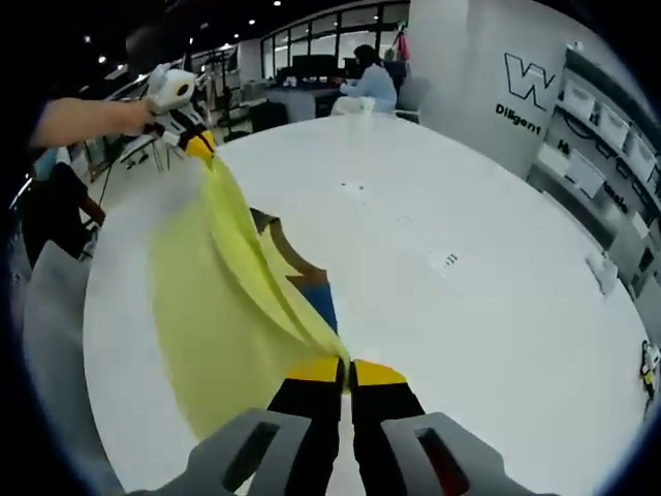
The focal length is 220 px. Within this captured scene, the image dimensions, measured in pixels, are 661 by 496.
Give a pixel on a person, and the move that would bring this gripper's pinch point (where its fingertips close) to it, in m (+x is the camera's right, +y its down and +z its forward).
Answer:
(372, 78), offset (0.246, -1.621, 1.280)

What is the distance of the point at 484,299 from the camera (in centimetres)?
23.7

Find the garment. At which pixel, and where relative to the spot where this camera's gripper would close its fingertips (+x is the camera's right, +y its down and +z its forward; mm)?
[206, 300], offset (-172, -6, 91)

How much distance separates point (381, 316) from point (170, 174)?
0.66 meters

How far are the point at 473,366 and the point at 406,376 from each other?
79 millimetres

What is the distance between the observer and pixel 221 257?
0.857 feet

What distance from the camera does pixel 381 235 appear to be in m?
0.30

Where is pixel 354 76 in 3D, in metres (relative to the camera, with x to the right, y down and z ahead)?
(0.116, -1.736, 1.559)

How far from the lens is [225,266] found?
252 millimetres

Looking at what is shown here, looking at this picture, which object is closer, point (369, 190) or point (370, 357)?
point (370, 357)

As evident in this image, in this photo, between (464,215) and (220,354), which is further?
(464,215)

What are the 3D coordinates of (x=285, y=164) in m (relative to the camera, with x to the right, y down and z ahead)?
(-0.124, -0.205, 0.437)

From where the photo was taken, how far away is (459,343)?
20.1 cm

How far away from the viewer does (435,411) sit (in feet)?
0.51

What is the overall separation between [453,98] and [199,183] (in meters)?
2.42

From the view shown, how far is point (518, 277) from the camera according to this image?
10.26 inches

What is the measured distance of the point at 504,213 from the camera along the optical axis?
1.213 feet

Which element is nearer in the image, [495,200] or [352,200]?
[352,200]

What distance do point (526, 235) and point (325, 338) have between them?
44.6 centimetres
